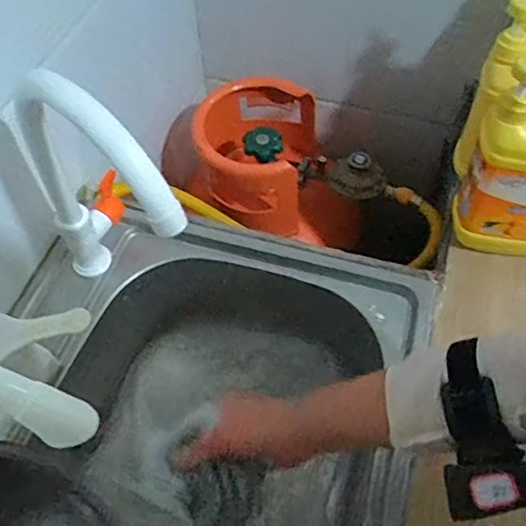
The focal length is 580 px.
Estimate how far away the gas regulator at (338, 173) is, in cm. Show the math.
Edge pixels: (299, 183), (384, 173)
True size ≈ 12.1 cm
Size in pixels = √((384 − 299)² + (183 − 173)²) = 86 px
Distance from the camera = focal length × true size ÷ size in pixels = 580 × 12.1 ÷ 86 = 81.6 cm
